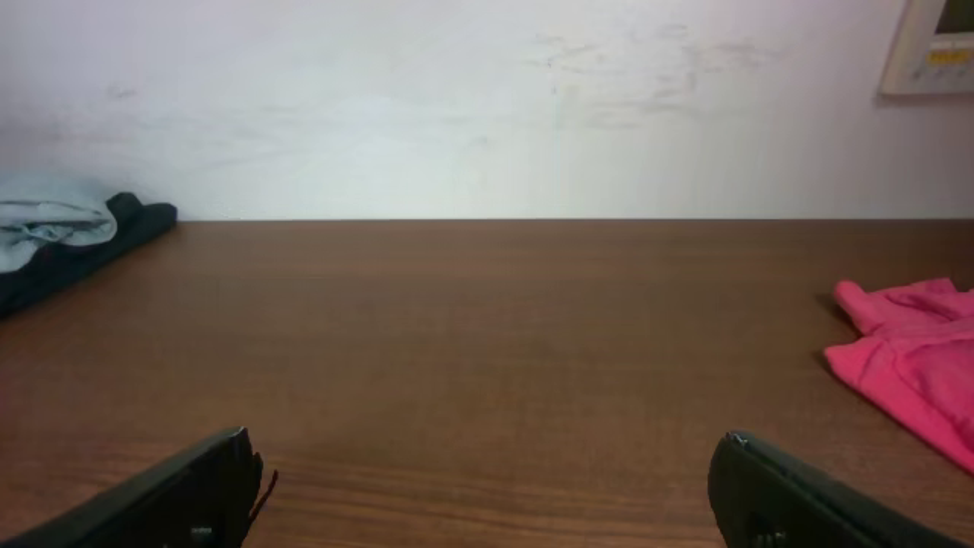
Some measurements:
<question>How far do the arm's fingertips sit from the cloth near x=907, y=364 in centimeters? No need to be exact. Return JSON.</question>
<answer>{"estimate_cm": 38}</answer>
